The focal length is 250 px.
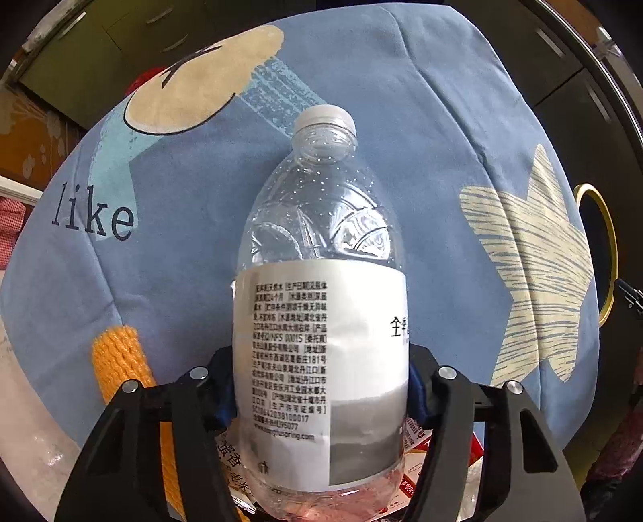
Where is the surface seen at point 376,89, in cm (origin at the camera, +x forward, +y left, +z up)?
(12.7, -3.7, 11.4)

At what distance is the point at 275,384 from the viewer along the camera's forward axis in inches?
2.63

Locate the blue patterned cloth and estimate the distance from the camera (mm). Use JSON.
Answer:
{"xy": [161, 281], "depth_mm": 118}

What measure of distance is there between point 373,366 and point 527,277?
143 mm

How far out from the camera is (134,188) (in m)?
0.116

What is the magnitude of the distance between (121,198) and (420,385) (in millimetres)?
187

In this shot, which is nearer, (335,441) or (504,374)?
(335,441)

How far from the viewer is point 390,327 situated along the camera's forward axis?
74mm

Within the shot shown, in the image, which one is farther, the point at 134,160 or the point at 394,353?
the point at 134,160

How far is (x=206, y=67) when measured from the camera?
0.110 metres

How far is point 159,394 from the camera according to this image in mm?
67

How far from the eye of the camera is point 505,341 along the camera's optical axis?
12.4 cm

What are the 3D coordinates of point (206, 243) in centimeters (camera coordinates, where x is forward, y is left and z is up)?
(12.0, 5.9, 1.1)

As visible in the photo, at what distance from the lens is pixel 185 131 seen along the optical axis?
0.117m

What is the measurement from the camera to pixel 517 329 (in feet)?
0.411

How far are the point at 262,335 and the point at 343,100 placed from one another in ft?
0.448

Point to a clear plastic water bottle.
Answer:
(322, 321)

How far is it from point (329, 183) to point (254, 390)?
76mm
